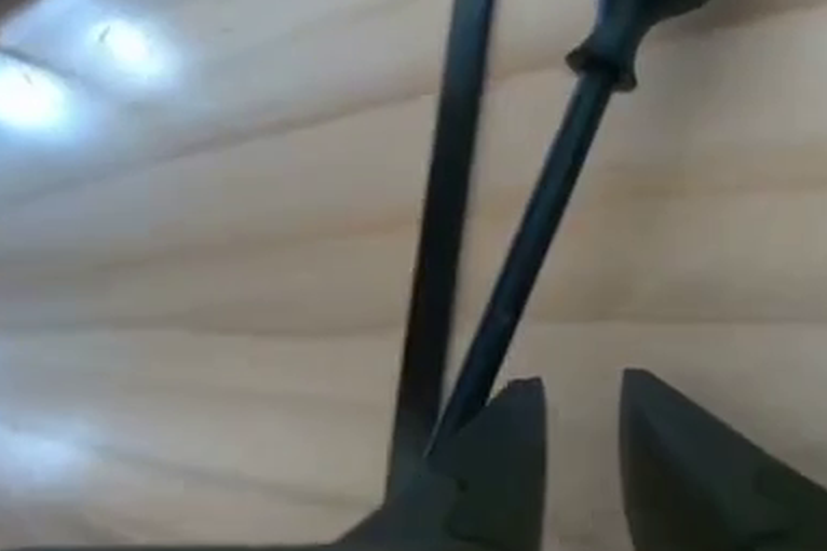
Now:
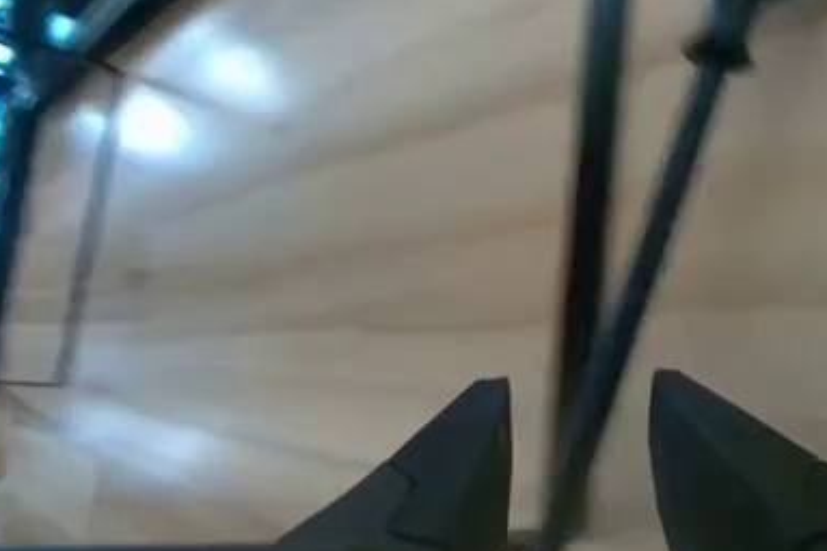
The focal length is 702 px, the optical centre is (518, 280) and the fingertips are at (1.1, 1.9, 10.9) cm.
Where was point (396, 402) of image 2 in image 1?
[240, 409]
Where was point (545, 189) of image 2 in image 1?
[405, 192]
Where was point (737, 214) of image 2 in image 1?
[598, 231]
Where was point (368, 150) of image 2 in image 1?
[232, 139]
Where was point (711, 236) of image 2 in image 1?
[571, 251]
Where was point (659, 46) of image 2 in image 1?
[524, 52]
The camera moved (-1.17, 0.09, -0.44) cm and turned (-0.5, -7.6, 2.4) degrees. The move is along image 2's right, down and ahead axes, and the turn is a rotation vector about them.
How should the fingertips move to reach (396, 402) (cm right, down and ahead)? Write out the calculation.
In image 1: (240, 409)
Lens distortion: small
With the camera's turn undone = (240, 409) rotated by (0.5, 7.6, -2.4) degrees = (348, 407)
Parallax in x = 348 - 396 = -48 px
Pixels from centre = 348 - 518 = -170 px
Depth = (focal length * move right - pixels from centre * move ahead) / parallax = (702 * (-1.17) - (-170) * (-0.44)) / (-48) = (-821.34 - 74.8) / (-48) = -896.14 / (-48) = 18.7 cm
Right of the camera = (x - centre x) * depth / focal length = (396 - 518) * 18.7 / 702 = -3.2 cm
Down from the camera = (y - centre y) * depth / focal length = (402 - 280) * 18.7 / 702 = 3.2 cm
Offset = (right, down, depth) - fingertips = (-3.2, 3.2, 18.7) - (1.1, 1.9, 10.9) = (-4.3, 1.3, 7.8) cm
Would the fingertips close on that exact spot? no
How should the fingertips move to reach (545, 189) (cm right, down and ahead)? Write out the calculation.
In image 1: (405, 192)
Lens distortion: small
With the camera's turn undone = (405, 192) rotated by (0.5, 7.6, -2.4) degrees = (495, 190)
Parallax in x = 495 - 545 = -50 px
Pixels from centre = 495 - 518 = -23 px
Depth = (focal length * move right - pixels from centre * move ahead) / parallax = (702 * (-1.17) - (-23) * (-0.44)) / (-50) = (-821.34 - 10.12) / (-50) = -831.46 / (-50) = 16.6 cm
Right of the camera = (x - centre x) * depth / focal length = (545 - 518) * 16.6 / 702 = 0.6 cm
Down from the camera = (y - centre y) * depth / focal length = (189 - 280) * 16.6 / 702 = -2.2 cm
Offset = (right, down, depth) - fingertips = (0.6, -2.2, 16.6) - (1.1, 1.9, 10.9) = (-0.5, -4.1, 5.7) cm
Would the fingertips close on that exact spot? no
